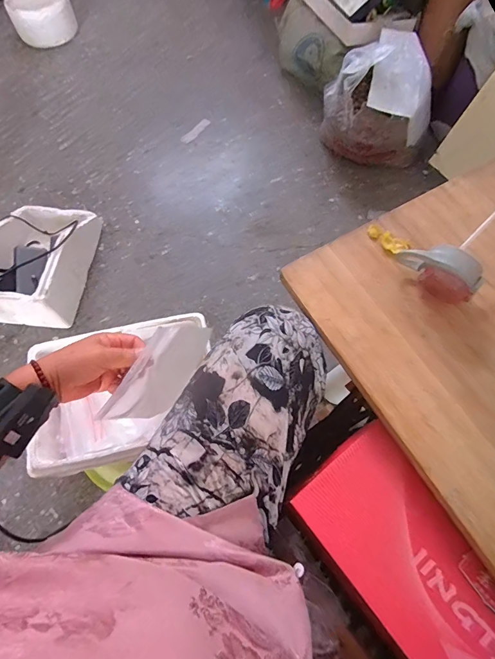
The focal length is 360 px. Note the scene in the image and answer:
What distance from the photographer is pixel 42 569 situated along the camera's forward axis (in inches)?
8.83

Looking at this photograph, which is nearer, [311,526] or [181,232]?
[311,526]

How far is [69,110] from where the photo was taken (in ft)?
4.203

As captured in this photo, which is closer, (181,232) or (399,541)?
(399,541)

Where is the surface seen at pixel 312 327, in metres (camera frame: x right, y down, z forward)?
(0.084, -0.002, 0.462)

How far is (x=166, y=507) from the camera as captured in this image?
1.241ft

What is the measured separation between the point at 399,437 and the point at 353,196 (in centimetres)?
91.7

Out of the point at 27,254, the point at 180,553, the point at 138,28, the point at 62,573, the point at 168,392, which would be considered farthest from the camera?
the point at 138,28

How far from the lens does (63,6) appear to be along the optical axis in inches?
57.46

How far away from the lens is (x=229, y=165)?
1172 millimetres

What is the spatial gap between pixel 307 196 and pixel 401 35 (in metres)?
0.553

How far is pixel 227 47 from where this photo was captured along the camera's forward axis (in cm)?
148.5

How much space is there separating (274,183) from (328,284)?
775mm

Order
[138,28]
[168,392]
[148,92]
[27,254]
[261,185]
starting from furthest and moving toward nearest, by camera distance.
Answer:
[138,28] → [148,92] → [261,185] → [27,254] → [168,392]

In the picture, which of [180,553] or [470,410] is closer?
[180,553]

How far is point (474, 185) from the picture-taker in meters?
0.571

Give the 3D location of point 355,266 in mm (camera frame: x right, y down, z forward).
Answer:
(153, -89, 510)

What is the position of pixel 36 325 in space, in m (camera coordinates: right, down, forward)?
(-0.539, -0.009, 0.918)

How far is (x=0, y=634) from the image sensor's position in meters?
0.189

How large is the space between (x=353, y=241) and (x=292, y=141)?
87.3cm

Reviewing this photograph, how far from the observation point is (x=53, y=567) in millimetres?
227

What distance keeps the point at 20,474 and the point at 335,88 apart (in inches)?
52.79

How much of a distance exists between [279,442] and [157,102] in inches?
52.64
